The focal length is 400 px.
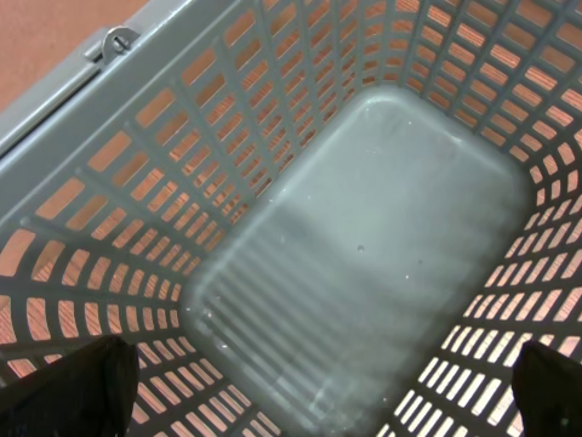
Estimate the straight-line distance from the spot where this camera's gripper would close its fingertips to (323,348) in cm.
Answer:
30.9

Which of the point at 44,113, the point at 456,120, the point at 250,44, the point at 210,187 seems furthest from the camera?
the point at 456,120

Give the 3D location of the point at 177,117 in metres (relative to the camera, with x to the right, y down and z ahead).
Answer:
(-0.070, -0.063, 0.249)

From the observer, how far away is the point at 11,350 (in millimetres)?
204

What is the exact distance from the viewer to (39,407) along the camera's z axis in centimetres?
7.0

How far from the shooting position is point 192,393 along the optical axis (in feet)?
1.004

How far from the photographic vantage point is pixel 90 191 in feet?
0.729

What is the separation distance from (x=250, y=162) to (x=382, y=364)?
23.1cm

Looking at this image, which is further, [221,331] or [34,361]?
[221,331]

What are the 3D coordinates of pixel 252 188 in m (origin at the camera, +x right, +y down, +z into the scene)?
(-0.037, -0.029, 0.393)

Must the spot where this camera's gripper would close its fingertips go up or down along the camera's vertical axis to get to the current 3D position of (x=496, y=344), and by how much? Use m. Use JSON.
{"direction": "down", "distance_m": 0.056}

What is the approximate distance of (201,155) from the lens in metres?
0.299

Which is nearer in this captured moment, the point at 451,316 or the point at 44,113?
the point at 44,113

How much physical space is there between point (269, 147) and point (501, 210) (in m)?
0.255

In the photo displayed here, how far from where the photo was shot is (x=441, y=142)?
434 mm

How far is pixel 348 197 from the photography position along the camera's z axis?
0.428 metres

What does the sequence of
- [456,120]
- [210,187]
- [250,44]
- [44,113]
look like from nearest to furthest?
[44,113] < [250,44] < [210,187] < [456,120]

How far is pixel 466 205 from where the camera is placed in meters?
0.413

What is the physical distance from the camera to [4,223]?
191 mm

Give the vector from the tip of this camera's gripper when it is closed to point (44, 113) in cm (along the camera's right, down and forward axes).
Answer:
(-11.2, -7.9, 8.1)

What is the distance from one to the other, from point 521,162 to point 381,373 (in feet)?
0.869

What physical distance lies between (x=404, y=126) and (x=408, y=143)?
22 mm

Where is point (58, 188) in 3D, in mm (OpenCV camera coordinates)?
(-114, -15, 202)

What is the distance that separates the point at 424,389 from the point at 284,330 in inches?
5.64

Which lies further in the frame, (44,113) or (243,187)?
(243,187)

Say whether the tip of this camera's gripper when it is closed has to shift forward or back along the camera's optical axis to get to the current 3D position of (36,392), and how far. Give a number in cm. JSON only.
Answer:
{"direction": "back", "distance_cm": 2.5}

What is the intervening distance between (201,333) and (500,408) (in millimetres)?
281
